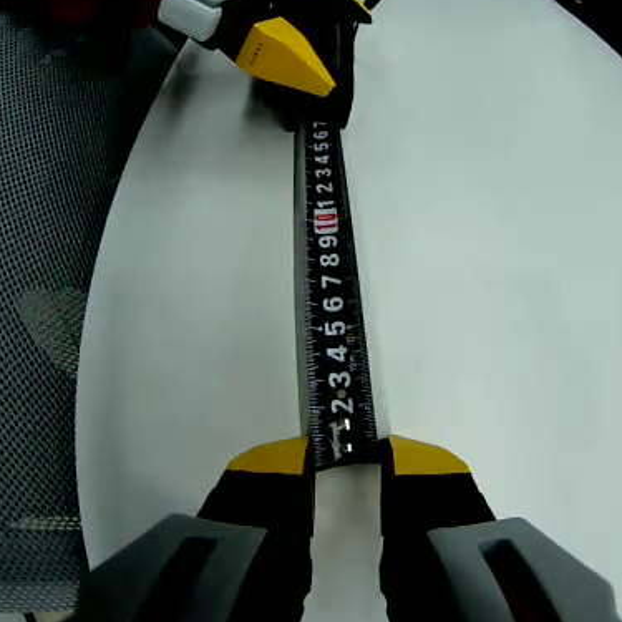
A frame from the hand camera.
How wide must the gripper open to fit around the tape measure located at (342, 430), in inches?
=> approximately 0.8 inches
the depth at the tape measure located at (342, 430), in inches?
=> approximately 4.2 inches
